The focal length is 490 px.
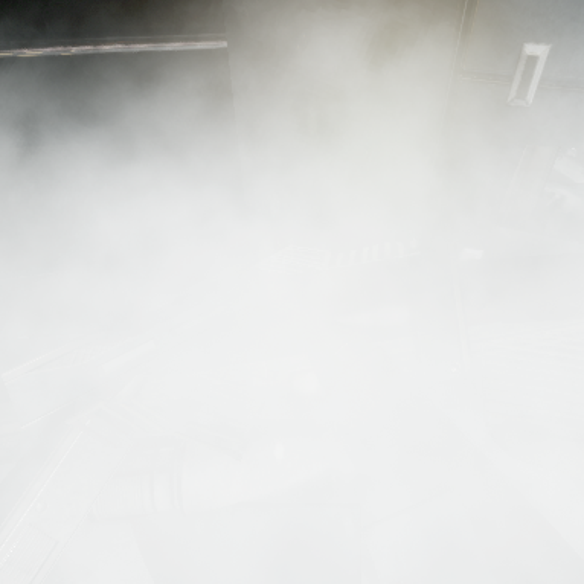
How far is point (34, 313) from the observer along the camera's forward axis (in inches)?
95.6

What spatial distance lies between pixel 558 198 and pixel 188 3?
2.43 m

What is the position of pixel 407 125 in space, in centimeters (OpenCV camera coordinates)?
(61, -86, 242)

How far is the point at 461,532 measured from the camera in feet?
6.12

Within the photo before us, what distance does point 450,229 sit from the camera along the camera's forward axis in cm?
250

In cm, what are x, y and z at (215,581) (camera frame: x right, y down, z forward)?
(-27, 106, 192)

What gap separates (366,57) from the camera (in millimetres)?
2150

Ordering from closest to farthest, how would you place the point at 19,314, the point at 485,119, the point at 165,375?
the point at 485,119, the point at 165,375, the point at 19,314

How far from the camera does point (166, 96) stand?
1975 millimetres

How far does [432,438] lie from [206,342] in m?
1.12

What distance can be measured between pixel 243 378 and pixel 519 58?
1.82 metres

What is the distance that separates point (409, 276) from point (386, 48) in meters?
1.08

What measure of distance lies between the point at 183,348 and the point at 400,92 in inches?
63.5

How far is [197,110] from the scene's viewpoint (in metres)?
2.03

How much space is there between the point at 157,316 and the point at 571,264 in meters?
2.06

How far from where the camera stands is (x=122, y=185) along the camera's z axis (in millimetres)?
2247

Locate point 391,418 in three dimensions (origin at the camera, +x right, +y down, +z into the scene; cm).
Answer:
(43, 53, 209)

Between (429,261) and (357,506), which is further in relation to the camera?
(429,261)

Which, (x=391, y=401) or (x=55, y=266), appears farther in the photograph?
(x=55, y=266)

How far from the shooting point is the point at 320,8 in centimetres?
199

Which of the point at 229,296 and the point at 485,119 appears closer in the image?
the point at 485,119

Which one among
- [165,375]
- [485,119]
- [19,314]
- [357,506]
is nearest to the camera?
[357,506]

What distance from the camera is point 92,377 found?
2.15 meters
